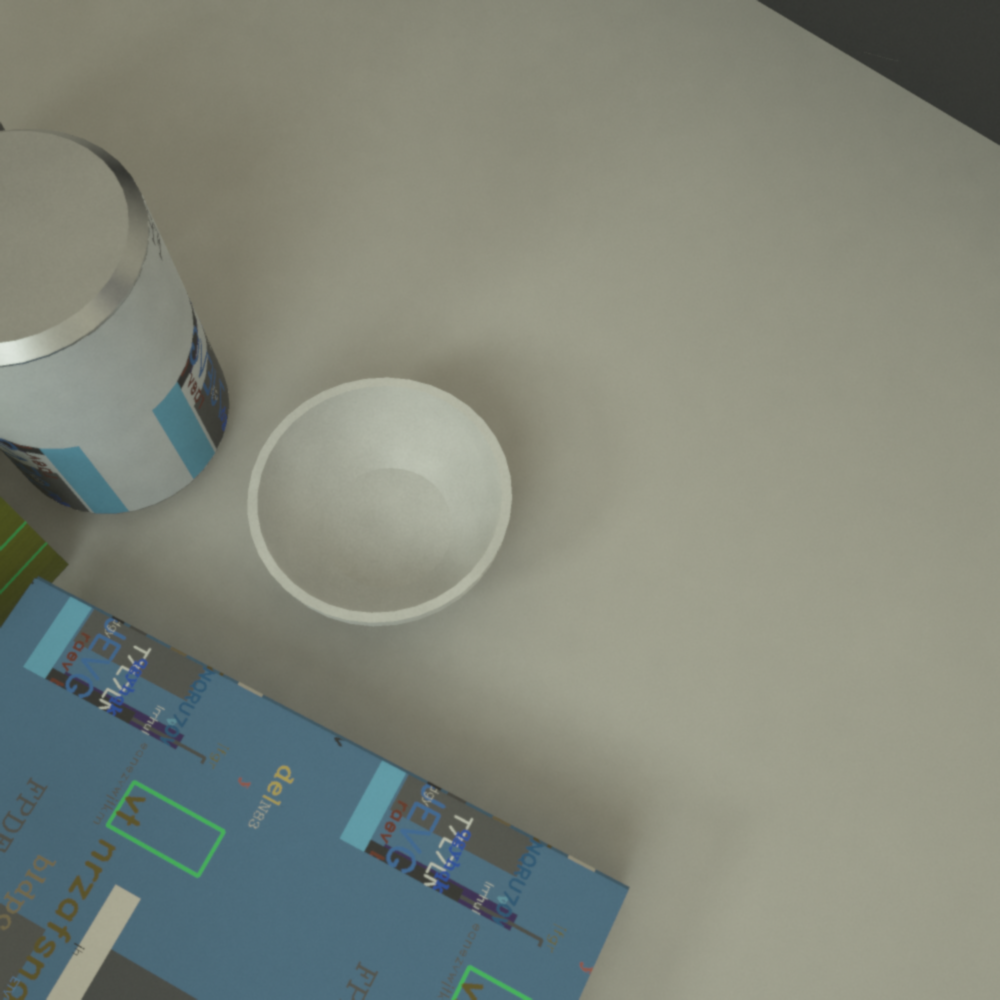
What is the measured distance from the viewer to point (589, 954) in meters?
0.33

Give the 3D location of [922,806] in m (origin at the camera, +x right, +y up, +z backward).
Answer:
(0.127, -0.092, -0.373)

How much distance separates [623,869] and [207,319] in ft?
0.77

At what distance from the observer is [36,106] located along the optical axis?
0.47 meters

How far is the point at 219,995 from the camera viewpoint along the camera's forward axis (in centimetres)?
32.4

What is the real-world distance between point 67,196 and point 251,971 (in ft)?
0.69

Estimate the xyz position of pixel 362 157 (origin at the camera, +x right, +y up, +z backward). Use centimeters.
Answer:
(-5.2, 12.9, -46.5)

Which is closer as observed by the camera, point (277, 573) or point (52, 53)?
point (277, 573)

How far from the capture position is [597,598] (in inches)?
15.69

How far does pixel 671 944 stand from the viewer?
1.177 ft

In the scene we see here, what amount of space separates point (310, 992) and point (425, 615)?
0.11 metres

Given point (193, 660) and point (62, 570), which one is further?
point (62, 570)

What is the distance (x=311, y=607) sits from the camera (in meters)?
0.37

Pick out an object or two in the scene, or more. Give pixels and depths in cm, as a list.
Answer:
- can [97, 335]: 31.9 cm

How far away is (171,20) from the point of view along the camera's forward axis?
0.49 meters

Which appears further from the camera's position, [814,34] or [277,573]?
[814,34]

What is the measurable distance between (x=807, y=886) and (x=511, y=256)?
0.23 m

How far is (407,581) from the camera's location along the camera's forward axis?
0.40 meters
